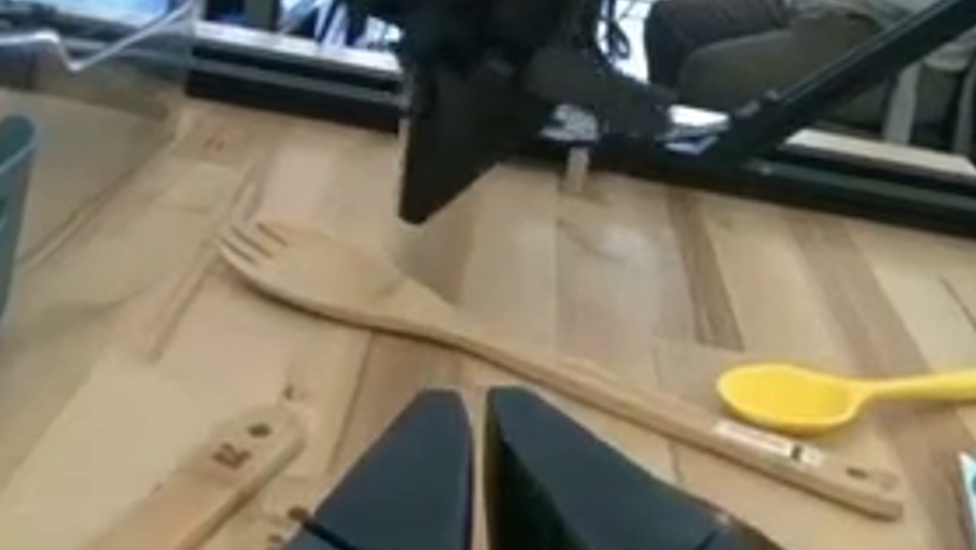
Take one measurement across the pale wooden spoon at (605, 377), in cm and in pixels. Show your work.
Actual size ≈ 31.7 cm
Edge pixels: (221, 237), (902, 485)
Apparent size = √((902 - 221)² + (485 - 237)²) = 725 px
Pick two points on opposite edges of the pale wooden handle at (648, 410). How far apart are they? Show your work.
Actual size ≈ 18.6 cm
Edge pixels: (453, 341), (904, 502)
Apparent size = √((904 - 453)² + (502 - 341)²) = 479 px
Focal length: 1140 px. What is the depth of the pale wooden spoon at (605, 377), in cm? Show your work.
Depth = focal length · actual size / apparent size = 1140 · 31.7 / 725 = 49.8 cm
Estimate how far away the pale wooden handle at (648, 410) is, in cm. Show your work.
Depth = focal length · actual size / apparent size = 1140 · 18.6 / 479 = 44.3 cm
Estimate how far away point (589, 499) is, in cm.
8.0
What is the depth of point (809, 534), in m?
0.397
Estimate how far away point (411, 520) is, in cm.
7.6
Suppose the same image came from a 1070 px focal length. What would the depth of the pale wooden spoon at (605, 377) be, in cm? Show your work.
Depth = focal length · actual size / apparent size = 1070 · 31.7 / 725 = 46.8 cm
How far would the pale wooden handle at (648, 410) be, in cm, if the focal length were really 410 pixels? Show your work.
Depth = focal length · actual size / apparent size = 410 · 18.6 / 479 = 15.9 cm
